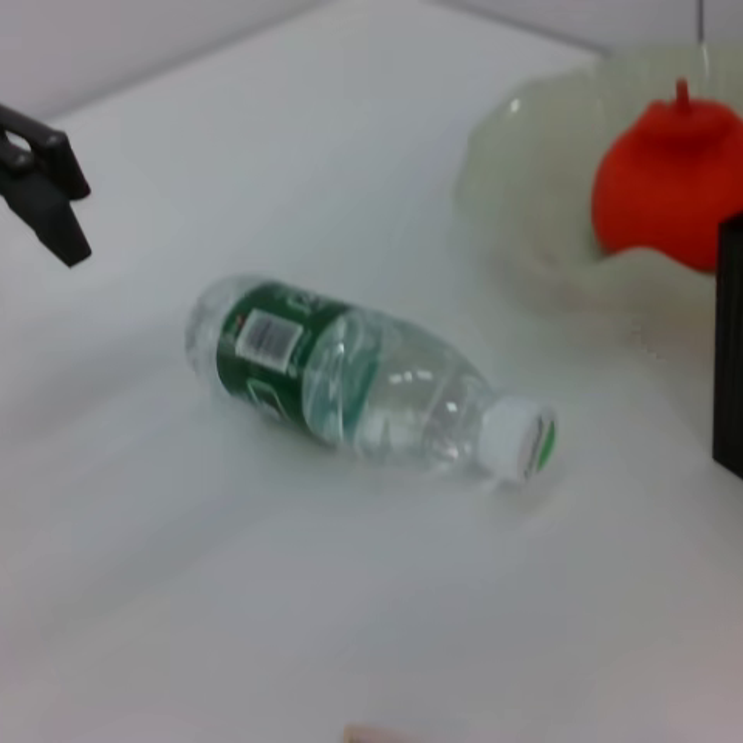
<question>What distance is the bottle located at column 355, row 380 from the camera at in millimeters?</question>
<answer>Approx. 378 mm</answer>
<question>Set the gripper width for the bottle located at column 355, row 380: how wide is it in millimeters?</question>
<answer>Approx. 62 mm</answer>
